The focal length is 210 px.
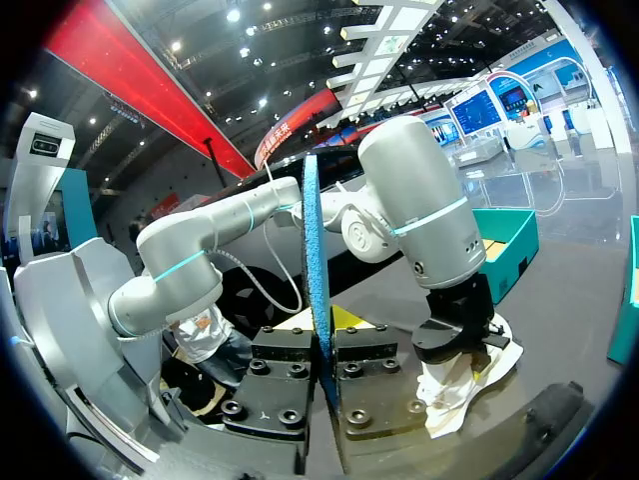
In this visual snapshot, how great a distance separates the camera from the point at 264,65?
4241mm

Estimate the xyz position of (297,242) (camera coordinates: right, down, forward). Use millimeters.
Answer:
(-337, 150, 2619)

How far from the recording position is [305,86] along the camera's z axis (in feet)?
18.77

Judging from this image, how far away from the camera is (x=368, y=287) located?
36.54 inches

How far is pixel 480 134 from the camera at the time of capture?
5192 millimetres

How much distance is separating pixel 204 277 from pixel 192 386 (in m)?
1.71

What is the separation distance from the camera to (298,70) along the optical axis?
193.78 inches

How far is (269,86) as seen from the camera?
16.633ft

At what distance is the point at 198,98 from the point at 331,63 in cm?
406.6

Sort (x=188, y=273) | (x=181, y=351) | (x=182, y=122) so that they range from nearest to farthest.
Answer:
(x=188, y=273)
(x=181, y=351)
(x=182, y=122)

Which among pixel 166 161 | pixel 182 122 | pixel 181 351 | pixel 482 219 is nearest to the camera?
pixel 482 219

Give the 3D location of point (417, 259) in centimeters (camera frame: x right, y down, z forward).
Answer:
(10.0, 3.1, 21.0)

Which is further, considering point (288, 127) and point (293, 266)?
point (288, 127)

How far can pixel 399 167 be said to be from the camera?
194 millimetres

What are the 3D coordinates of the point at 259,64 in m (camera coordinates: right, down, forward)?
(-1.713, -4.360, 4.136)

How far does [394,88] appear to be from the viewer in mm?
6458

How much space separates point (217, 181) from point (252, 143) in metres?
1.76

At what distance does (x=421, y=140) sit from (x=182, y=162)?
7501 millimetres

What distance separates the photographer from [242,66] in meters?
3.95

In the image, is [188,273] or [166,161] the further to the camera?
[166,161]

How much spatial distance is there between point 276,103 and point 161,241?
23.161 feet

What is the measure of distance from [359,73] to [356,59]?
63.3 cm

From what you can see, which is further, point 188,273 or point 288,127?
point 288,127
